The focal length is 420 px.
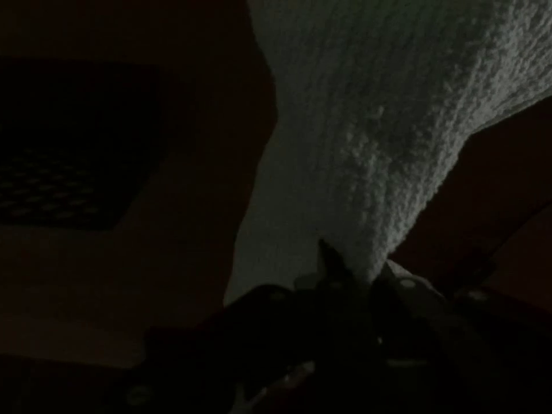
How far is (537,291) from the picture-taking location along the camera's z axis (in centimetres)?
45.3

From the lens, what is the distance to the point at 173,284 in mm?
477

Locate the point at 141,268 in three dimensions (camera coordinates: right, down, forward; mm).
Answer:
(-150, 69, 467)

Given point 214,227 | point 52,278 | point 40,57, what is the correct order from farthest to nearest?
1. point 52,278
2. point 214,227
3. point 40,57

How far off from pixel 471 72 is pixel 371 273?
0.233 ft

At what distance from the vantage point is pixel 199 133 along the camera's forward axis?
0.379m

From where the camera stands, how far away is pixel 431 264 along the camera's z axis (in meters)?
0.441

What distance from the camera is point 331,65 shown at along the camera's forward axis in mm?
141

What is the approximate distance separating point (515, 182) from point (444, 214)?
6.7 centimetres

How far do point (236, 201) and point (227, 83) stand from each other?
0.379 feet

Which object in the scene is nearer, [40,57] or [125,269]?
[40,57]

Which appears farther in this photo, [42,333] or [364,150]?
[42,333]

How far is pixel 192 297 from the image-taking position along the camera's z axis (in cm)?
48.7

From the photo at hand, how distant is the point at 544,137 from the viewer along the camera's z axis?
366 millimetres

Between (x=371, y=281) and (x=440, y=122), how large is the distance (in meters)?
0.056

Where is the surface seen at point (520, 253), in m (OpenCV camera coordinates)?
(0.246, 0.047, 0.428)

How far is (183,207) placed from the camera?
0.422m

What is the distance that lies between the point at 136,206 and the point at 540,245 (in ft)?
1.328

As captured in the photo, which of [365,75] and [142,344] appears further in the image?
[142,344]

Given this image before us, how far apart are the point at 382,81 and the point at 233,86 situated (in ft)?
0.776

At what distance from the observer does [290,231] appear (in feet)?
0.549

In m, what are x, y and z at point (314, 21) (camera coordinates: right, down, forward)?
(0.013, -0.062, 0.142)

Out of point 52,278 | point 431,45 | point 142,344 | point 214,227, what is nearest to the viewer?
point 431,45
